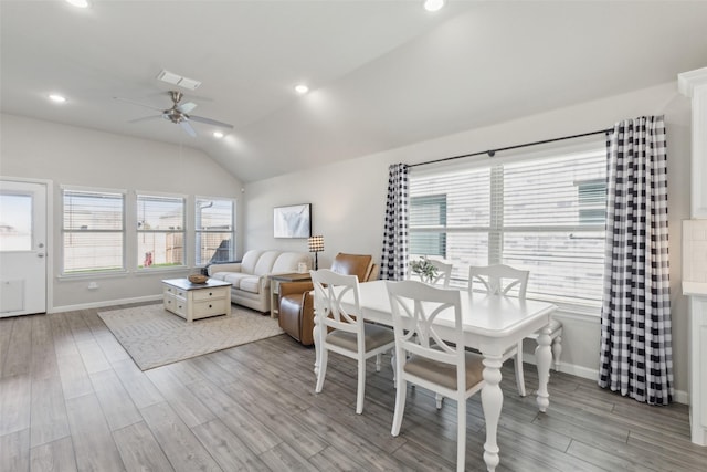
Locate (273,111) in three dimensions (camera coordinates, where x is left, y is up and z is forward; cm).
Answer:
(116, 181, 462)

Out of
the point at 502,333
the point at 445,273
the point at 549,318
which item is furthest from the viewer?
the point at 445,273

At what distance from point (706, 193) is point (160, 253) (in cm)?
745

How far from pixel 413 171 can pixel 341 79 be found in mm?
1415

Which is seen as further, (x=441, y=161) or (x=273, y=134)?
(x=273, y=134)

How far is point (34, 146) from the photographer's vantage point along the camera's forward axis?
501cm

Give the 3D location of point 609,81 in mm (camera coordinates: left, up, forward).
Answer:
(-2094, 1267, 2611)

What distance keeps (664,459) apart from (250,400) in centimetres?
266

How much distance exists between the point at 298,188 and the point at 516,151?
3883mm

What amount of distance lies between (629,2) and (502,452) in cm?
301

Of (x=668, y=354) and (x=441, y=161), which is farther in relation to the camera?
(x=441, y=161)

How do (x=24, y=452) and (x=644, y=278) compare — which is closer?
(x=24, y=452)

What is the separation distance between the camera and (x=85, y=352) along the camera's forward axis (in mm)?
3479

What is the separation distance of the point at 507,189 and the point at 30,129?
6.96m

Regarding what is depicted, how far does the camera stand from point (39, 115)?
4883 mm

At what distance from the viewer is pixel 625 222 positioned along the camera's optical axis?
2.54 m

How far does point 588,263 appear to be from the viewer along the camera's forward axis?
2.89 meters

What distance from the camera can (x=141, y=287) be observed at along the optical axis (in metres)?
6.04

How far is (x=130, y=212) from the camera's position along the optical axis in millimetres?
5910

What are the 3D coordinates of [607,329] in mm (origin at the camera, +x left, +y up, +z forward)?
(-2100, -778, 2641)

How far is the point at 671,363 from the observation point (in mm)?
2379

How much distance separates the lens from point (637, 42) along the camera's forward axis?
2318 millimetres

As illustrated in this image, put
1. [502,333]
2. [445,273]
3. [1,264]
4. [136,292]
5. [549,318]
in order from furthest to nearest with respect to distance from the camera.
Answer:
[136,292], [1,264], [445,273], [549,318], [502,333]
